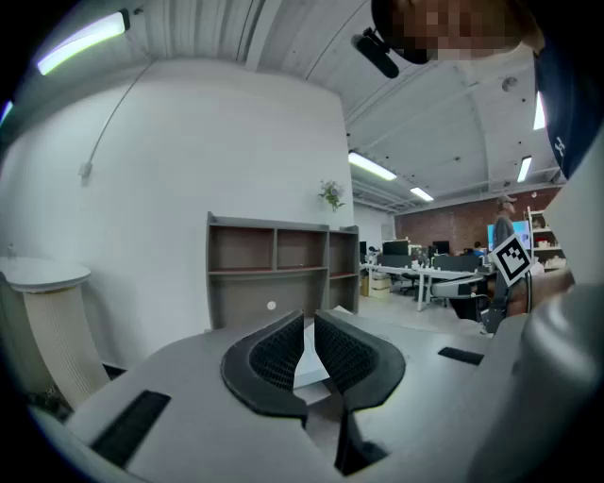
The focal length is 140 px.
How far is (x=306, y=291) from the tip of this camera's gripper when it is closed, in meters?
0.80

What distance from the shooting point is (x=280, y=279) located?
2.629 feet

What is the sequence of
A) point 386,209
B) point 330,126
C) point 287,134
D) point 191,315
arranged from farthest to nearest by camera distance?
point 386,209 → point 330,126 → point 287,134 → point 191,315

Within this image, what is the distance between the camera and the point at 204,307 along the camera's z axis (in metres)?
0.61

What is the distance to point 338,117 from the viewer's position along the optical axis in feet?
3.68

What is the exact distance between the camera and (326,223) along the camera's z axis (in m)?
0.96

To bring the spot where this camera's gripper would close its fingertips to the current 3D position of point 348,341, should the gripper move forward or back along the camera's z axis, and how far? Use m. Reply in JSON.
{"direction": "back", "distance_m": 0.042}

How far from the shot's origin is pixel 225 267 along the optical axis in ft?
2.23

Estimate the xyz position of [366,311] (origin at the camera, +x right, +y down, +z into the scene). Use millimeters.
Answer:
(1012, 1159, 2067)

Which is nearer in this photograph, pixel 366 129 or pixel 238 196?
pixel 238 196

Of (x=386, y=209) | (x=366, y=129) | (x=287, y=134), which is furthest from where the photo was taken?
(x=386, y=209)

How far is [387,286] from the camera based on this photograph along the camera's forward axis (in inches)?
106.81

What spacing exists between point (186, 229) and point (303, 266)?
667 mm

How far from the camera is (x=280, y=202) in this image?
831mm

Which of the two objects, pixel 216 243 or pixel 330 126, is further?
pixel 330 126

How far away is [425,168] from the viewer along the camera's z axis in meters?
2.37

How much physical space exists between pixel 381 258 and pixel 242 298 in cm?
268.8

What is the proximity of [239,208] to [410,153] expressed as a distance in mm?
3033

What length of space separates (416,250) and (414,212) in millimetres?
2658

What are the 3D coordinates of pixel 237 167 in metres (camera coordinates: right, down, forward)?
(-0.388, -0.426, 0.729)

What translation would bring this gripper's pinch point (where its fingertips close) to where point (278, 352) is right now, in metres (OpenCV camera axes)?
(-0.024, 0.016, -0.036)

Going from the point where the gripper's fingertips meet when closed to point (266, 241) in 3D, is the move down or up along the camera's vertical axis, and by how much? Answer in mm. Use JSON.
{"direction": "up", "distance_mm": 46}

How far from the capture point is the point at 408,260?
2192 millimetres

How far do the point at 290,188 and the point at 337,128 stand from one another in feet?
2.75

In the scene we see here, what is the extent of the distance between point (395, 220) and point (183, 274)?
17.979 feet

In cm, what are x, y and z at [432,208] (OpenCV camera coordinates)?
(400.5, -102.3, 350.1)
